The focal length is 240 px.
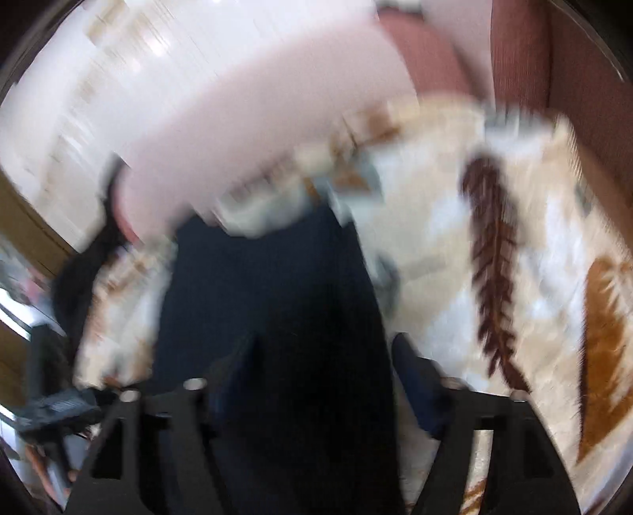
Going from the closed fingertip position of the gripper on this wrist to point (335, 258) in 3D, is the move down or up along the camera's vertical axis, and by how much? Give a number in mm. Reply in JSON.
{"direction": "up", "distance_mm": 44}

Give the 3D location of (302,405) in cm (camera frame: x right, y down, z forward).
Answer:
(-1.0, 7.8, 12.4)

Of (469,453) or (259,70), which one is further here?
(259,70)

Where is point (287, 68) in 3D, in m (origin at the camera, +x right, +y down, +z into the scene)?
(-0.042, -0.250, 0.224)

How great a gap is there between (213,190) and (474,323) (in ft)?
1.159

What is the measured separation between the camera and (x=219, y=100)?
0.833ft

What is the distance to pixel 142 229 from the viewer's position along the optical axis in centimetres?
38.8

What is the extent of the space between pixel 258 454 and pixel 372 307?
118 millimetres

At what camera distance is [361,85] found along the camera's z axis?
0.719 feet

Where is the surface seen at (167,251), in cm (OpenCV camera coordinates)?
(-27.9, -3.2, 37.6)

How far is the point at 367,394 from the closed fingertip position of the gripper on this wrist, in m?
0.043

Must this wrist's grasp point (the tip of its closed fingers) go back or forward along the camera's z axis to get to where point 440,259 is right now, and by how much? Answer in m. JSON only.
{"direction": "forward", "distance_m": 0.025}

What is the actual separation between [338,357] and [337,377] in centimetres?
1.2

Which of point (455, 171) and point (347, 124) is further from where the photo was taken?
point (347, 124)

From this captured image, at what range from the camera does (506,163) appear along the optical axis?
0.136 meters

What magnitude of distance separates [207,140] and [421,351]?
35.2cm

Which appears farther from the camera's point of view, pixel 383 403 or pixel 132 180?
pixel 132 180

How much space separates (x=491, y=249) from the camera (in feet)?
0.448

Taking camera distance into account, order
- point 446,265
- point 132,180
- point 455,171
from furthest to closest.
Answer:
1. point 132,180
2. point 455,171
3. point 446,265

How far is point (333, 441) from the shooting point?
0.110 meters

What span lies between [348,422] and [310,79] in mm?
332

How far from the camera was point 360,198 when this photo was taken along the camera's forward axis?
219mm

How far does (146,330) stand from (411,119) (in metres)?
0.451

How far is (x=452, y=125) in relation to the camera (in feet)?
0.593

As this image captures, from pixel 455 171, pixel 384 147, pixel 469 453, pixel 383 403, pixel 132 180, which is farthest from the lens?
pixel 132 180

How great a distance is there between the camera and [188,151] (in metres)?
0.292

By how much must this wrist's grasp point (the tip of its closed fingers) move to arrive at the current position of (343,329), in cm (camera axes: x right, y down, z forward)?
(1.2, 0.0, 1.6)
